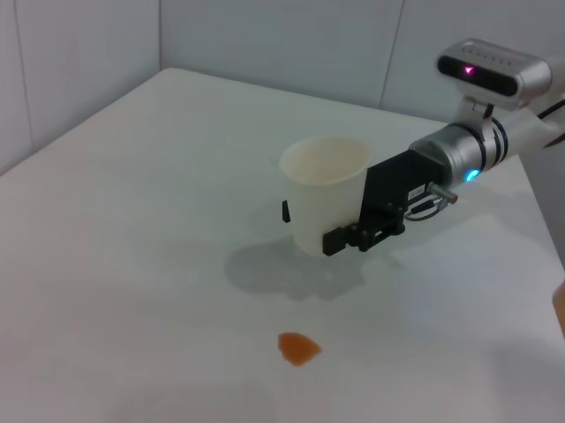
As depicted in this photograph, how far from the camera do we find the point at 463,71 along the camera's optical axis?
0.465 meters

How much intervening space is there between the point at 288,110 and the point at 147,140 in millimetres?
256

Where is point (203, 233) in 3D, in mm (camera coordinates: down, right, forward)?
(19, -72, 527)

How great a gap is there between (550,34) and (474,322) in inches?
21.10

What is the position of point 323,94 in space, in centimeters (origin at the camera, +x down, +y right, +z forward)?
(-20.5, 8.1, 92.5)

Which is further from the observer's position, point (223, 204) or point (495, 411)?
point (223, 204)

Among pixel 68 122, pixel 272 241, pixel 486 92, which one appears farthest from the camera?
pixel 68 122

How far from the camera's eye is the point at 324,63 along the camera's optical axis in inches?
35.26

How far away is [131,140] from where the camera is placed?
678 millimetres

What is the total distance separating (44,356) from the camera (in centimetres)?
37.3

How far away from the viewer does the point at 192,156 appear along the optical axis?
2.186 ft

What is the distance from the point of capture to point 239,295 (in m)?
0.457

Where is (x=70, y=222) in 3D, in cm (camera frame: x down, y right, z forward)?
(0.8, -19.5, 51.1)

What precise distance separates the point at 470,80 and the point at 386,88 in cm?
44.1

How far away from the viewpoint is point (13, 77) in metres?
0.564

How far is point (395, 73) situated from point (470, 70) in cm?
43.2

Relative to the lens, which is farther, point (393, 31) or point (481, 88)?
point (393, 31)

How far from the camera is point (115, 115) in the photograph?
73.8 cm

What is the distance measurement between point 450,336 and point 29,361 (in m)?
0.324

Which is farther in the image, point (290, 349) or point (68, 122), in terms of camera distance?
point (68, 122)

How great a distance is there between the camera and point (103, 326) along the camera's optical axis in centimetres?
40.5

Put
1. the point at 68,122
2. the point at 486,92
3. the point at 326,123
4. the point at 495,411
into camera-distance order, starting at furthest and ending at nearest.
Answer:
the point at 326,123 > the point at 68,122 > the point at 486,92 > the point at 495,411

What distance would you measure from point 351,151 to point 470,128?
5.69 inches
